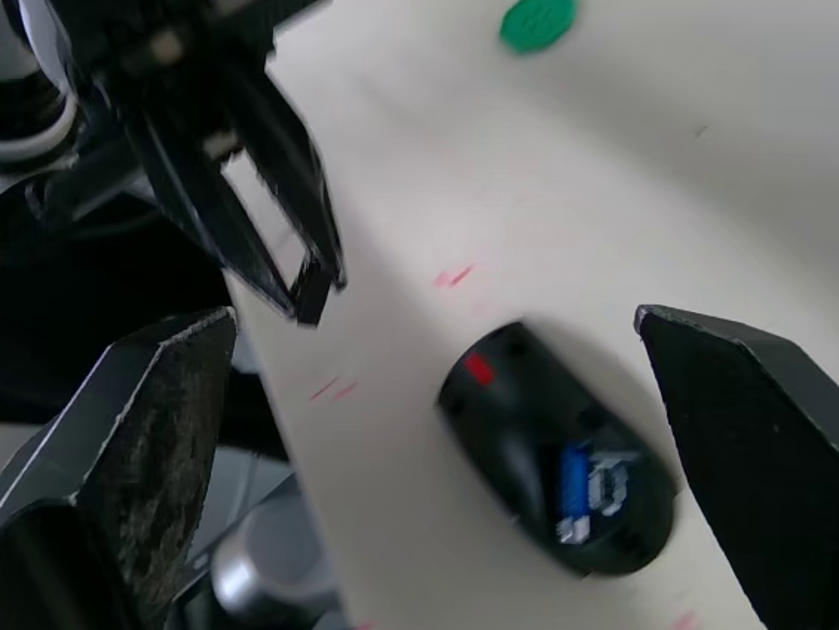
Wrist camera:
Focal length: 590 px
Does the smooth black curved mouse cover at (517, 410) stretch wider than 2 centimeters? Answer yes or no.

yes

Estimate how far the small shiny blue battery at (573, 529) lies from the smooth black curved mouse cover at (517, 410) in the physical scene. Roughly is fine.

about 5 centimeters

